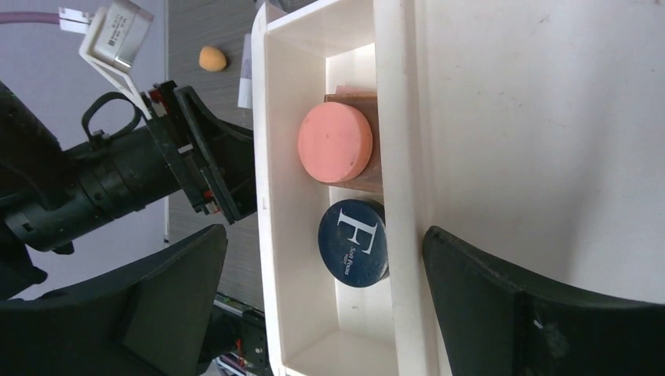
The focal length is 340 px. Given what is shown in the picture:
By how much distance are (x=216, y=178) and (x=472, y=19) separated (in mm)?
179

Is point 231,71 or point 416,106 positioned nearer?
point 416,106

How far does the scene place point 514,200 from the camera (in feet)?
0.450

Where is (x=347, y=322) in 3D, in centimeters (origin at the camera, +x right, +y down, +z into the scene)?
(1.5, 10.0, 25.9)

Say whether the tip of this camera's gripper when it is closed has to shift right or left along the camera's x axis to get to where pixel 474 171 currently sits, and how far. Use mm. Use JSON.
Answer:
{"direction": "right", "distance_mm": 64}

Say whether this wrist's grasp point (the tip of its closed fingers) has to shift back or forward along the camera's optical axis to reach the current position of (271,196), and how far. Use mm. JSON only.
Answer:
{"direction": "forward", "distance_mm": 83}

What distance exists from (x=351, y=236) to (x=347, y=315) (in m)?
0.074

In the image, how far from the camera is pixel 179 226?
0.712 meters

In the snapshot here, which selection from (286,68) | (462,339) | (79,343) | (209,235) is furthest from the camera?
(286,68)

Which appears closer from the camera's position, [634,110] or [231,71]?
[634,110]

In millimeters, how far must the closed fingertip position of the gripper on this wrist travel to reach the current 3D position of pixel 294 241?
95

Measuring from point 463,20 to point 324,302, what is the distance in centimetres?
20.3

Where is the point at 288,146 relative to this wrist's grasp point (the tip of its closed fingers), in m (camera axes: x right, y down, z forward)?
(-0.025, -0.050, 0.087)

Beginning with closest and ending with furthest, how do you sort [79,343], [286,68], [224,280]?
[79,343], [286,68], [224,280]

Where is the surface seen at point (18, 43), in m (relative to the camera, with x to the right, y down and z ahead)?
(-0.536, -0.258, 0.581)

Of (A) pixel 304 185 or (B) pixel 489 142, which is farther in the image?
(A) pixel 304 185

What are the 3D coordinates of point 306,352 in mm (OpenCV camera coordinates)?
(-16, 117, 246)

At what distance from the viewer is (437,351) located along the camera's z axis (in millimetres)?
145

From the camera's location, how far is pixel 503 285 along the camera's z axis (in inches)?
3.27

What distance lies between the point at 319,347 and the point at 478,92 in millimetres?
201

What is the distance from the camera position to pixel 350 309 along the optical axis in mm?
259

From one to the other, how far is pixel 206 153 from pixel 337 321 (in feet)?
0.521

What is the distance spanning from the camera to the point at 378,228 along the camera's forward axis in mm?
211

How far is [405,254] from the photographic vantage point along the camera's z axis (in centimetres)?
14.4

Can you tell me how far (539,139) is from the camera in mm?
132

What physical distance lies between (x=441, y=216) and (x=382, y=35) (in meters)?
0.082

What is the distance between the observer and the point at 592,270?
12.8 centimetres
